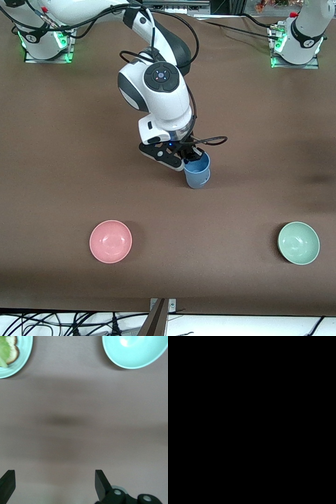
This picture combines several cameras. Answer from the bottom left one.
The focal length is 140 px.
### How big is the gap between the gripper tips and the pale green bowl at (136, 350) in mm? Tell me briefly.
Close to 319mm.

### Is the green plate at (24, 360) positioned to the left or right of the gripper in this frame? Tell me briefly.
Looks like left.

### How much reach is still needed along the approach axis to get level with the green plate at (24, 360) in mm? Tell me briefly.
168mm forward.

